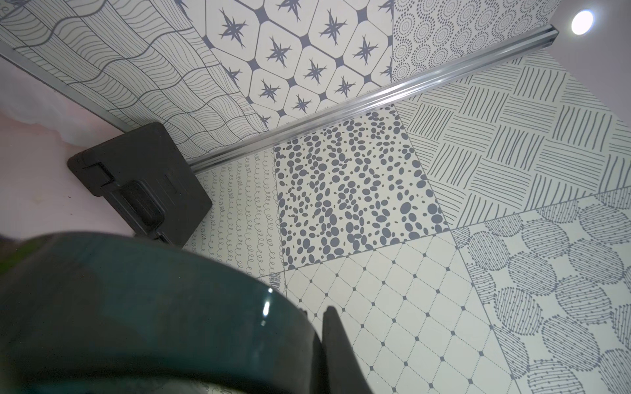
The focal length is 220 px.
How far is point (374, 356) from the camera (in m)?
0.377
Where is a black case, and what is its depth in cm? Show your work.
Location: (134, 170)
Opposite edges: (115, 209), (186, 163)
Span in the image = √((186 - 115)² + (209 - 163)²) = 85 px
Real span ≈ 17.7 cm
Distance from the camera = focal length × real span / span in the image = 220 × 17.7 / 85 = 45.8 cm
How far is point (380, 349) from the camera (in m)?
0.377
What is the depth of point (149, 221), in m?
0.440
